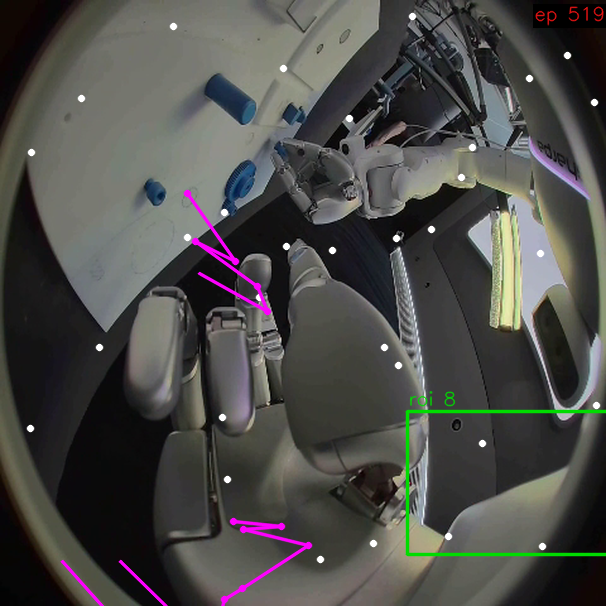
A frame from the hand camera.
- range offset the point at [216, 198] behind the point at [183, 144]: 117 millimeters
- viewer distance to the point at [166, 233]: 154 millimeters
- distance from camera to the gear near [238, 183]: 221 millimeters
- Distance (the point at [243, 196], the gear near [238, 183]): 23 millimeters
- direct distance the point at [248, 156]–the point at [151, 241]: 161 millimeters
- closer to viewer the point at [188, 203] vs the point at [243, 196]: the point at [188, 203]
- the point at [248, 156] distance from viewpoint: 208 millimeters
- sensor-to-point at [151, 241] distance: 137 millimeters
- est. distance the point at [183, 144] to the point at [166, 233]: 90 millimeters
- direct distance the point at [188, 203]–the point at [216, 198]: 61 millimeters
